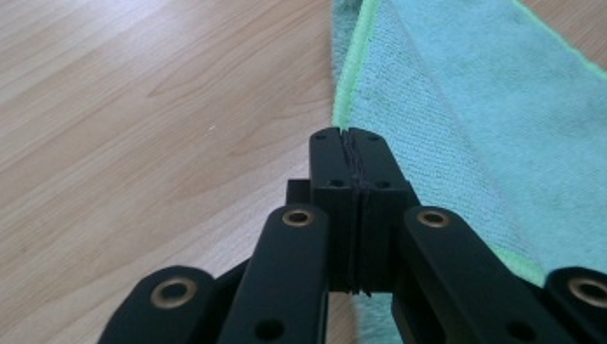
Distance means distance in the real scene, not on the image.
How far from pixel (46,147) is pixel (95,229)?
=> roughly 2.0 inches
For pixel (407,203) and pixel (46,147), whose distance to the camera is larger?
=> Pixel (46,147) is more distant.
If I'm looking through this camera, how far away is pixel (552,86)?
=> Looks like 7.4 inches.
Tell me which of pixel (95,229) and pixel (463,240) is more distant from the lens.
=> pixel (95,229)
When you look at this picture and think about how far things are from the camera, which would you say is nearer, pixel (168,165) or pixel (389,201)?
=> Closer: pixel (389,201)
